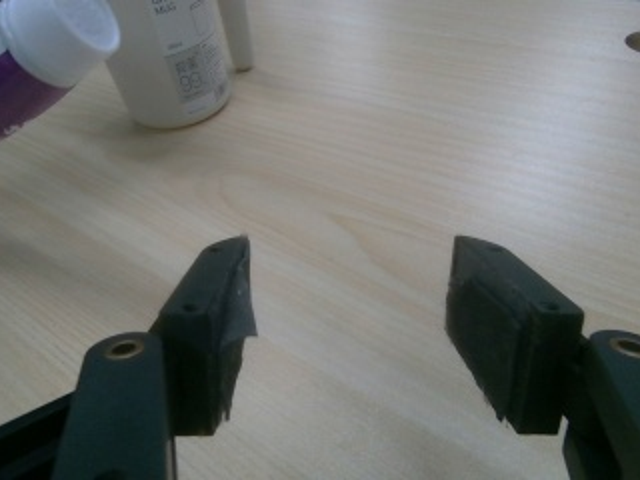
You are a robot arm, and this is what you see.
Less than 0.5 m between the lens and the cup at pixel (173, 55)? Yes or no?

yes

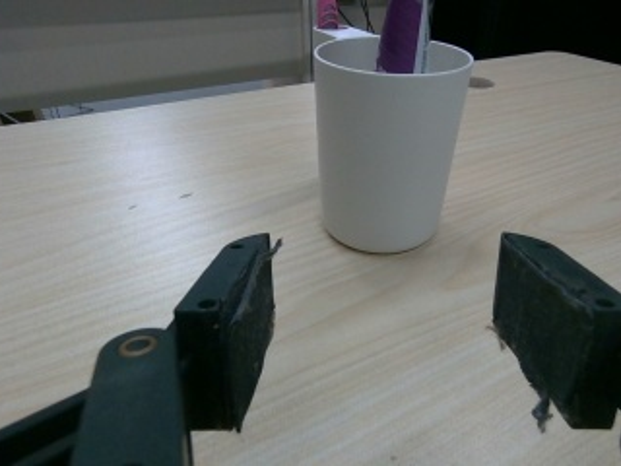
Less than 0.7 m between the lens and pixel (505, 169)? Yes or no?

yes

